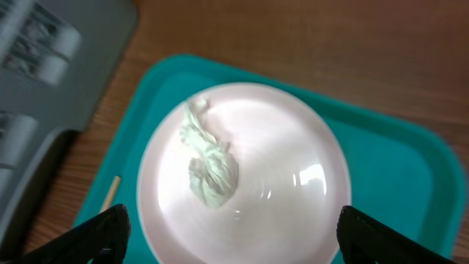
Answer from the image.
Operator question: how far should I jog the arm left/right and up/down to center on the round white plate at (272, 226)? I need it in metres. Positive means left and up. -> [-0.035, -0.091]
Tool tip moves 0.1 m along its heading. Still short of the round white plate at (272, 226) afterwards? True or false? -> False.
